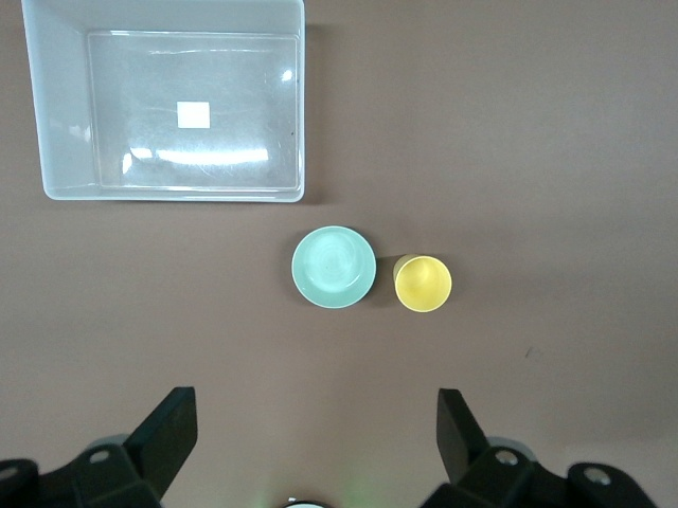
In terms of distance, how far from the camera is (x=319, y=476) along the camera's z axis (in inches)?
27.08

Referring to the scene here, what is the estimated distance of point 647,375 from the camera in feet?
2.221

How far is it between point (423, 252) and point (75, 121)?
52.1cm

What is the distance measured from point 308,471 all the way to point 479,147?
0.588m

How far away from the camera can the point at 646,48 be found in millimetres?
587

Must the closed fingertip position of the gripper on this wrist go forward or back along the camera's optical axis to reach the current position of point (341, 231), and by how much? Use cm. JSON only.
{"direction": "forward", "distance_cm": 44.2}

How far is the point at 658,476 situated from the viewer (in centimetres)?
71.1

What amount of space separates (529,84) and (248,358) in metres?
0.589

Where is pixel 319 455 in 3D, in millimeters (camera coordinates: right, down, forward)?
(-38, 329, 681)

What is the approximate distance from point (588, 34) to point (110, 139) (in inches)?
27.53

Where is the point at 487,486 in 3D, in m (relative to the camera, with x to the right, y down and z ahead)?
(0.034, 0.053, 0.095)

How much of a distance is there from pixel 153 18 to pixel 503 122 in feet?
1.625

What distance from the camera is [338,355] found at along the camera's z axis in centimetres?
65.2

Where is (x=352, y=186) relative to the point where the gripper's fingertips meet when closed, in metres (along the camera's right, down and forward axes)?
(0.025, -0.168, 0.443)

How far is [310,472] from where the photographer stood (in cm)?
68.6

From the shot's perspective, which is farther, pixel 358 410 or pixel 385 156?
pixel 358 410

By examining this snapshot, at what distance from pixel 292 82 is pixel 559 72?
385 mm

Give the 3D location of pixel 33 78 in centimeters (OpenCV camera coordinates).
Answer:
(-36.0, -20.9, 47.4)

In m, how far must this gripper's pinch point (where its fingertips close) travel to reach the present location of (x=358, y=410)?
0.540

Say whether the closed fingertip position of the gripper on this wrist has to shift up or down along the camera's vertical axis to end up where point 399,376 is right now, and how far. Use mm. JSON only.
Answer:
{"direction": "down", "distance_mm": 128}

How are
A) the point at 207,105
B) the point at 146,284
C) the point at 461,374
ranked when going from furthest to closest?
the point at 461,374 → the point at 146,284 → the point at 207,105

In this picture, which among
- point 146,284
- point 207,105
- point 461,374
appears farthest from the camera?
point 461,374

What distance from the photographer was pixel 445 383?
0.666 metres

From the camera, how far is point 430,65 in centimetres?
58.1

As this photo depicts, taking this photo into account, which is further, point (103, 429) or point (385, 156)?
point (103, 429)

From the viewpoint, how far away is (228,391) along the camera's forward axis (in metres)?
0.656
